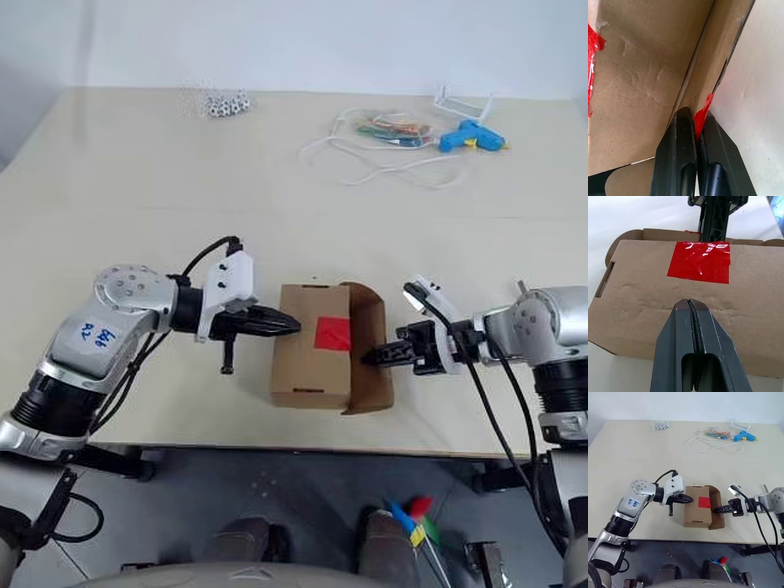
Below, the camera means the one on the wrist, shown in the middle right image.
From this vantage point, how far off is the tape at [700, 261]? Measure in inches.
about 4.7 in

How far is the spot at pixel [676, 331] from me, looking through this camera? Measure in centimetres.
about 6.2 cm

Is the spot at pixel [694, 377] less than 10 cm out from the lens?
yes

